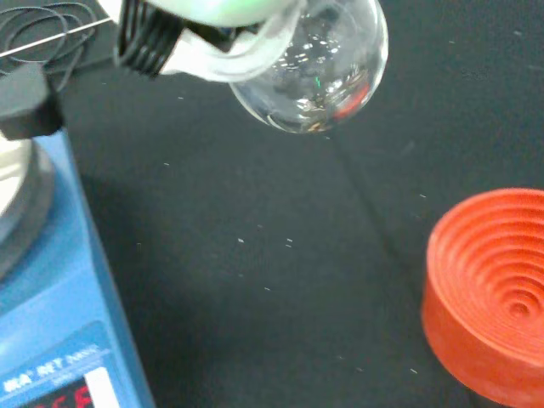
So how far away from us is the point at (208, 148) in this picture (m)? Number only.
0.398
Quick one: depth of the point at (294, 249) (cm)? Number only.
33.4
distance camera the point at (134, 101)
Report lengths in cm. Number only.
44.0
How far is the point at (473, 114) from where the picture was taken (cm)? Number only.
38.1
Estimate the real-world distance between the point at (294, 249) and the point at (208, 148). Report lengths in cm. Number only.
11.5
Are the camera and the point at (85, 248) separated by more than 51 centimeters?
No.
